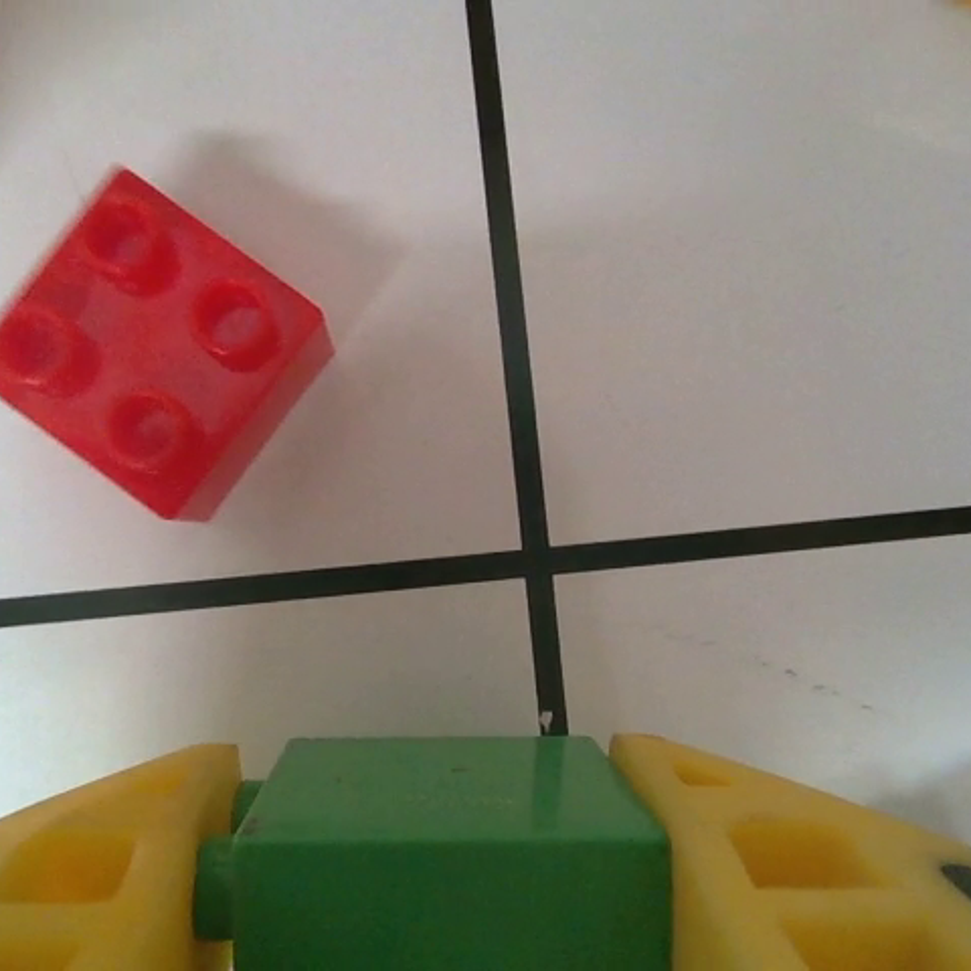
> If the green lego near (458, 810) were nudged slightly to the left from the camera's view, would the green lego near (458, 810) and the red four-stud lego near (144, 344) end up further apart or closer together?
closer together
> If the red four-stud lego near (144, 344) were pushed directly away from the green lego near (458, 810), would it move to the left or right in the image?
left
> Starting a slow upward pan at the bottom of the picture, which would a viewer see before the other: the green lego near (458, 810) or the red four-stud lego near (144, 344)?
the green lego
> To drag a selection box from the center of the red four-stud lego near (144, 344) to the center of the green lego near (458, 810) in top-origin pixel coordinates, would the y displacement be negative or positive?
positive
